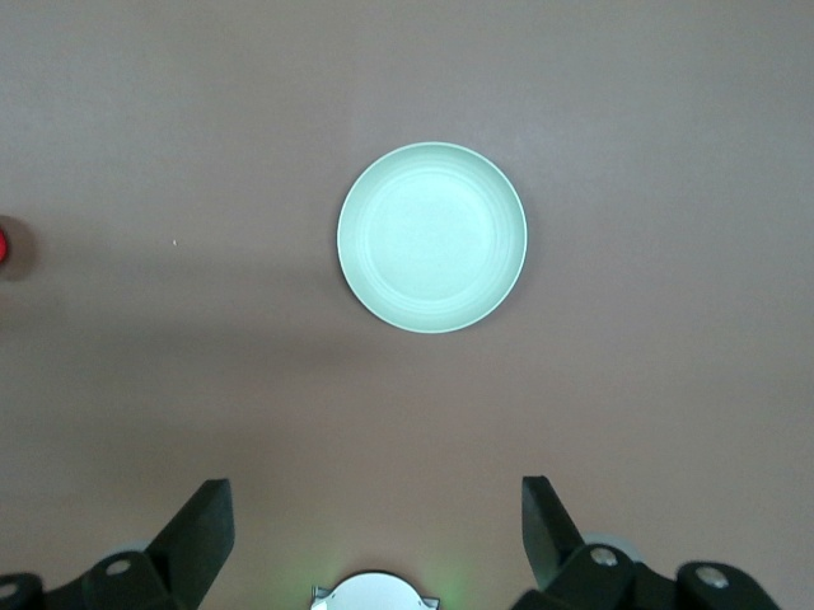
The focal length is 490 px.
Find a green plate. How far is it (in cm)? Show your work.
Position in the image: (430, 235)
Opposite edges: (431, 142), (431, 332)
Span in the image = 332 - 142 = 190 px
Physical span ≈ 22.5 cm
Depth = focal length · physical span / span in the image = 490 · 22.5 / 190 = 58.0 cm
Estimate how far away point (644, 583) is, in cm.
10.0
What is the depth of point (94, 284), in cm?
61.9
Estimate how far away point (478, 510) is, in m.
0.681
